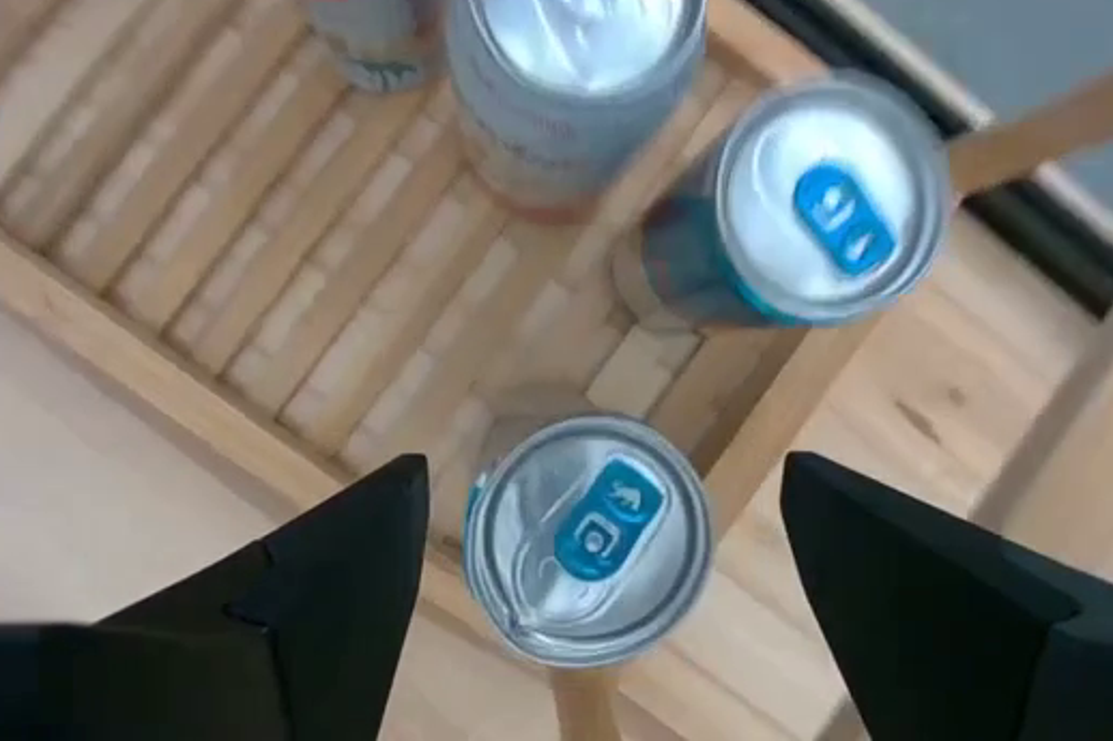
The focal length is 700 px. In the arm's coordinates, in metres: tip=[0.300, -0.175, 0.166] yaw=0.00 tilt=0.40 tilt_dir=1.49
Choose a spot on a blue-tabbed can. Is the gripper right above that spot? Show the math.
Blue-tabbed can: at (587, 538)
Where the gripper would land: (596, 459)
Error right in the picture: about -0.002 m
Error up in the picture: about -0.016 m
Picture right, in the arm's axes = (cos(yaw), sin(yaw)) = (cos(0.00), sin(0.00)) = (1.000, 0.000)
Picture up, in the arm's axes = (-sin(yaw), cos(yaw)) = (0.000, 1.000)
Move = error right * picture right + error up * picture up = -0.002 * (1.000, 0.000) + (-0.016) * (0.000, 1.000) = (-0.002, -0.016) m
New position = tip + move = (0.300, -0.175) + (-0.002, -0.016) = (0.298, -0.191) m
Length of the move = sqrt((-0.002)^2 + (-0.016)^2) = 0.016 m
Lined up (within 0.02 m)? 0.016 < 0.02, so yes
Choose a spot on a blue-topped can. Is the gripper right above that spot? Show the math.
Blue-topped can: at (828, 205)
Where the gripper would land: (596, 459)
Error right in the picture: about 0.051 m
Error up in the picture: about 0.053 m
Picture right, in the arm's axes = (cos(yaw), sin(yaw)) = (cos(0.00), sin(0.00)) = (1.000, 0.000)
Picture up, in the arm's axes = (-sin(yaw), cos(yaw)) = (0.000, 1.000)
Move = error right * picture right + error up * picture up = 0.051 * (1.000, 0.000) + 0.053 * (0.000, 1.000) = (0.051, 0.053) m
New position = tip + move = (0.300, -0.175) + (0.051, 0.053) = (0.351, -0.122) m
Length of the move = sqrt(0.051^2 + 0.053^2) = 0.074 m
Lined up (within 0.02 m)? 0.074 >= 0.02, so no
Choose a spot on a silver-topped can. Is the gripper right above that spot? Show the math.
Silver-topped can: at (576, 54)
Where the gripper would land: (596, 459)
Error right in the picture: about -0.003 m
Error up in the picture: about 0.089 m
Picture right, in the arm's axes = (cos(yaw), sin(yaw)) = (cos(0.00), sin(0.00)) = (1.000, 0.000)
Picture up, in the arm's axes = (-sin(yaw), cos(yaw)) = (0.000, 1.000)
Move = error right * picture right + error up * picture up = -0.003 * (1.000, 0.000) + 0.089 * (0.000, 1.000) = (-0.003, 0.089) m
New position = tip + move = (0.300, -0.175) + (-0.003, 0.089) = (0.297, -0.086) m
Length of the move = sqrt((-0.003)^2 + 0.089^2) = 0.089 m
Lined up (within 0.02 m)? 0.089 >= 0.02, so no
